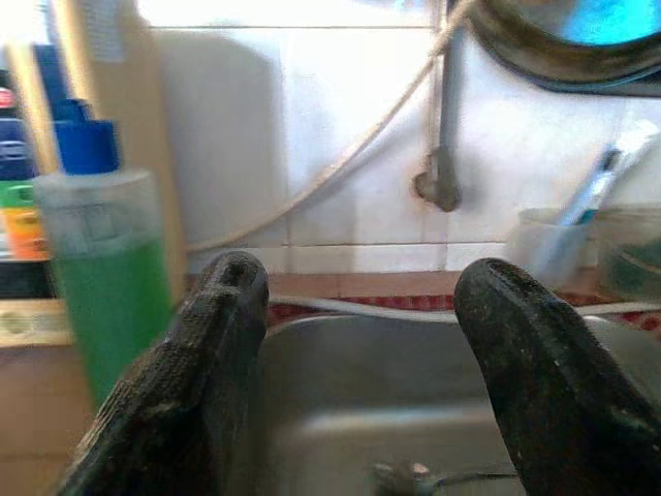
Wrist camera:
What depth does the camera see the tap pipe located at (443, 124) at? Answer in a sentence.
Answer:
Measured from the camera, the tap pipe located at (443, 124) is 43.4 cm away.
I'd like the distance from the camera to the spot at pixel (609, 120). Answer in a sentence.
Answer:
The estimated depth of the spot at pixel (609, 120) from the camera is 46.8 cm.
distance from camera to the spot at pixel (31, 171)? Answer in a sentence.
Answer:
The image puts the spot at pixel (31, 171) at a depth of 27.2 cm.
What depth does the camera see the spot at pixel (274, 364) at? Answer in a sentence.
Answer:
Along the camera's viewing axis, the spot at pixel (274, 364) is 40.4 cm out.
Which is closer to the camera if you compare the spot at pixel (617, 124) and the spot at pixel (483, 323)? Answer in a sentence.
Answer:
In the depth comparison of the spot at pixel (617, 124) and the spot at pixel (483, 323), the closer one is the spot at pixel (483, 323).
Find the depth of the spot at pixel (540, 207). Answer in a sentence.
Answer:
The spot at pixel (540, 207) lies at roughly 49.7 cm from the camera.
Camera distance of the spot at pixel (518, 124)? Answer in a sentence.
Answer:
In camera coordinates, the spot at pixel (518, 124) has a depth of 46.2 cm.
